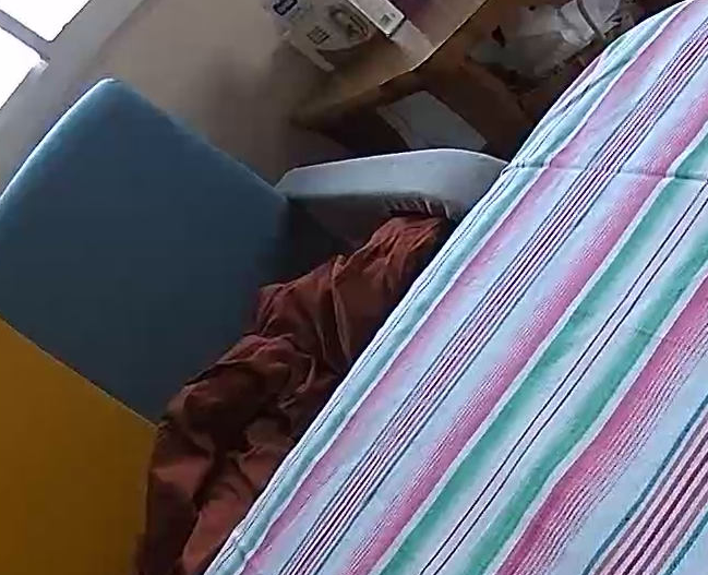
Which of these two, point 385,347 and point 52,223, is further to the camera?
point 52,223

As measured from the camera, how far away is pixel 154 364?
3.001ft

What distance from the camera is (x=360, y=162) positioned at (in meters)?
0.814

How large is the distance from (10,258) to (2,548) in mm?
427

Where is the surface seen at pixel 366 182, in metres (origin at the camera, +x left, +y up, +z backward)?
(-0.012, 0.118, -0.745)

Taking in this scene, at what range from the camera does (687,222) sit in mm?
315

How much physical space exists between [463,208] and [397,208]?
0.105 meters

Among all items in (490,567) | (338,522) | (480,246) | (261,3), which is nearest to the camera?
(490,567)

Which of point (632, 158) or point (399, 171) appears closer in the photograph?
point (632, 158)

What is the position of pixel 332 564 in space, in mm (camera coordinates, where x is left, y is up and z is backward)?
(13, -151, -347)

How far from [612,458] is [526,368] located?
0.285 ft

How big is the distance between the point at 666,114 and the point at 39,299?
2.692ft

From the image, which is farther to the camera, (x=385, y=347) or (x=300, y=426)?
(x=300, y=426)

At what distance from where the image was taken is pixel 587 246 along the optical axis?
0.364 m

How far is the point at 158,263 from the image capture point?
926mm

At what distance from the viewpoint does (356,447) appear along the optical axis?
15.78 inches

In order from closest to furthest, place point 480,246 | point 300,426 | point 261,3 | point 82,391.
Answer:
point 480,246 → point 300,426 → point 82,391 → point 261,3

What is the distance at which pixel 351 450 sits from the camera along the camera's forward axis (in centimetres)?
40.5

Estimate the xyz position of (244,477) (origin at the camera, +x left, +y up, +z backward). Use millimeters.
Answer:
(98, -163, -569)

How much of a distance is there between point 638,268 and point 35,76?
1203 millimetres

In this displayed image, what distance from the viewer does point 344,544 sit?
0.351 meters

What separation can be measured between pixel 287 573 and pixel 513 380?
0.177 meters

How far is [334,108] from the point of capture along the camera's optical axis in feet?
3.391
